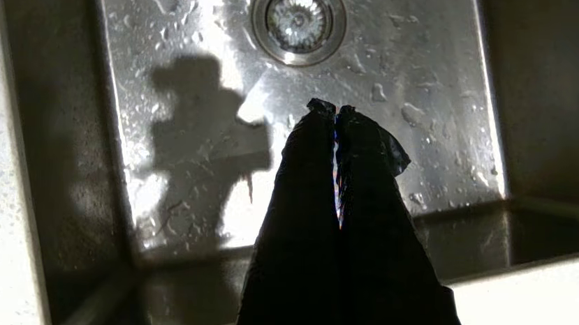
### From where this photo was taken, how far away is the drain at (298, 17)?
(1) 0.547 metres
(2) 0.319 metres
(1)

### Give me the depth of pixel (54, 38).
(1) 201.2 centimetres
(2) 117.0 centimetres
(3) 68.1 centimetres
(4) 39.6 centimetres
(4)

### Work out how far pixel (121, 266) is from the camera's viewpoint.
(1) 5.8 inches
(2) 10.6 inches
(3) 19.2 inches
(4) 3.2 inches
(3)

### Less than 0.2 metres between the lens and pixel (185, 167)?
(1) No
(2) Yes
(1)

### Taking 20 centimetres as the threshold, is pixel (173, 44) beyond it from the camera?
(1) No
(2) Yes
(2)

